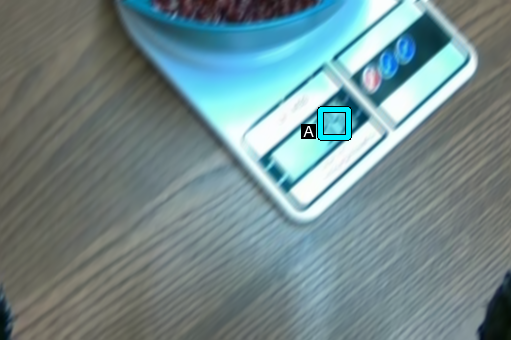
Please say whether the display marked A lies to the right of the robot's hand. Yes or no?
Yes

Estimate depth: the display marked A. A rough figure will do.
29 centimetres

